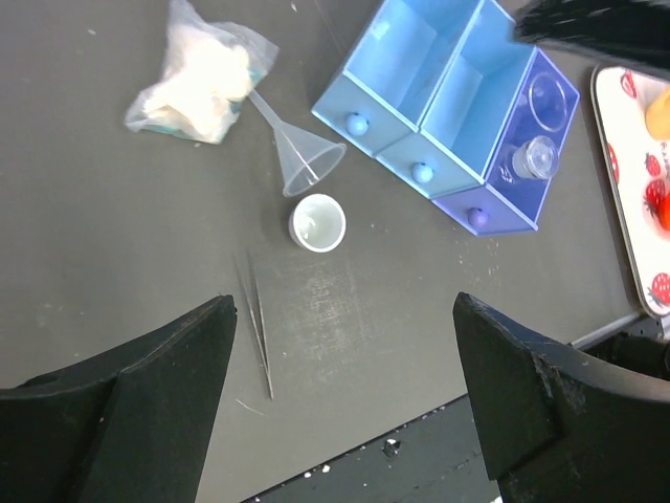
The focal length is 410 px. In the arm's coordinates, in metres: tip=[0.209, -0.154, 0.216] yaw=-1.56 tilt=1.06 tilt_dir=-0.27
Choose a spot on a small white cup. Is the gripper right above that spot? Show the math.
Small white cup: at (317, 222)
Where the gripper would land: (236, 304)
Error right in the picture ≈ 0.064 m
Error up in the picture ≈ 0.068 m
Picture right, in the arm's axes = (cos(yaw), sin(yaw)) = (cos(-1.56), sin(-1.56)) = (0.011, -1.000)
Picture up, in the arm's axes = (-sin(yaw), cos(yaw)) = (1.000, 0.011)
Move = error right × picture right + error up × picture up = 0.064 × (0.011, -1.000) + 0.068 × (1.000, 0.011) = (0.069, -0.063) m
Goal = tip + move = (0.209, -0.154) + (0.069, -0.063) = (0.278, -0.217) m
Length of the move = √(0.069² + (-0.063)²) = 0.093 m
Lined up (within 0.02 m)? 0.093 ≥ 0.02, so no
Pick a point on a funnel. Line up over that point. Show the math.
Funnel: at (308, 156)
Where the gripper would land: (236, 304)
Error right in the picture ≈ 0.041 m
Error up in the picture ≈ 0.112 m
Picture right, in the arm's axes = (cos(yaw), sin(yaw)) = (cos(-1.56), sin(-1.56)) = (0.011, -1.000)
Picture up, in the arm's axes = (-sin(yaw), cos(yaw)) = (1.000, 0.011)
Move = error right × picture right + error up × picture up = 0.041 × (0.011, -1.000) + 0.112 × (1.000, 0.011) = (0.112, -0.040) m
Goal = tip + move = (0.209, -0.154) + (0.112, -0.040) = (0.321, -0.194) m
Length of the move = √(0.112² + (-0.040)²) = 0.119 m
Lined up before the move (within 0.02 m)? 0.119 ≥ 0.02, so no
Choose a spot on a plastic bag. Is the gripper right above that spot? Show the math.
Plastic bag: at (215, 63)
Where the gripper would land: (236, 304)
Error right in the picture ≈ -0.028 m
Error up in the picture ≈ 0.177 m
Picture right, in the arm's axes = (cos(yaw), sin(yaw)) = (cos(-1.56), sin(-1.56)) = (0.011, -1.000)
Picture up, in the arm's axes = (-sin(yaw), cos(yaw)) = (1.000, 0.011)
Move = error right × picture right + error up × picture up = -0.028 × (0.011, -1.000) + 0.177 × (1.000, 0.011) = (0.177, 0.030) m
Goal = tip + move = (0.209, -0.154) + (0.177, 0.030) = (0.386, -0.124) m
Length of the move = √(0.177² + 0.030²) = 0.180 m
Lined up (within 0.02 m)? 0.180 ≥ 0.02, so no
